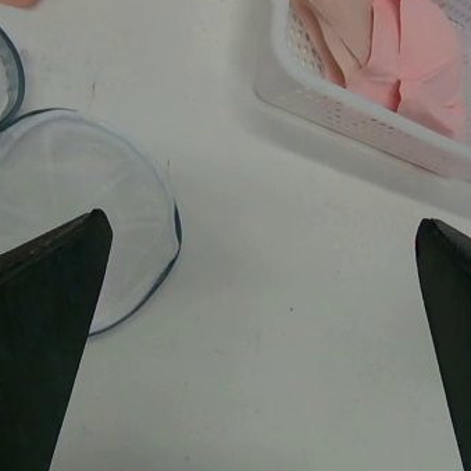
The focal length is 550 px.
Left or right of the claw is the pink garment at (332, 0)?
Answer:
That's right.
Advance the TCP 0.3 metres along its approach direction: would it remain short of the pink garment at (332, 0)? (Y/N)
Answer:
Y
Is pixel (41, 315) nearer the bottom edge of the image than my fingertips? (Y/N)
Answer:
Y.
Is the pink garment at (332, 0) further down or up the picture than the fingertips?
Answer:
In the picture, the pink garment at (332, 0) appears further up.
